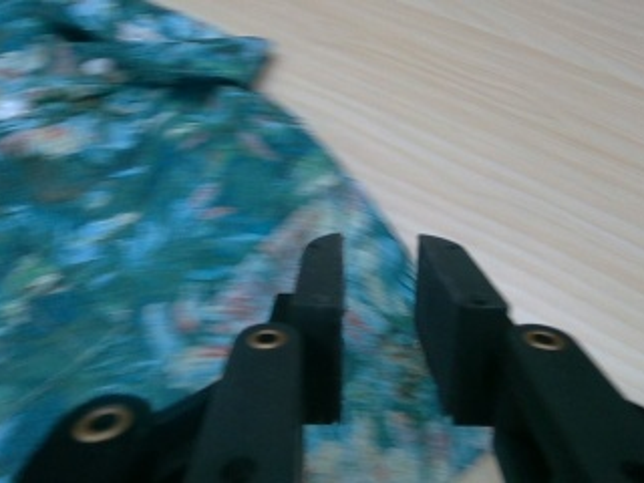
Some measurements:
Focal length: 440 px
Query: What depth would a depth sensor at the camera report for the surface at column 23, row 81? A rough figure will do.
Result: The camera is 10 inches from the surface at column 23, row 81.
Query: In three-dimensional space, how far apart are the surface at column 224, row 31 and the shirt at column 119, row 202? A rough figure will do.
Result: That's roughly 6 inches.
Query: Please identify which of the surface at column 224, row 31 and the surface at column 532, row 226 is nearest the camera.
Result: The surface at column 532, row 226, by the look of it.
Query: I'd like the distance from the camera to the shirt at column 119, row 202. A rough figure will do.
Result: Roughly 8 inches.
Query: How far back from the lens is the surface at column 329, row 95? A rough figure will do.
Result: 10 inches.
Query: I'd like the distance from the camera to the surface at column 55, row 137. A rough figure will do.
Result: The surface at column 55, row 137 sits about 9 inches away.
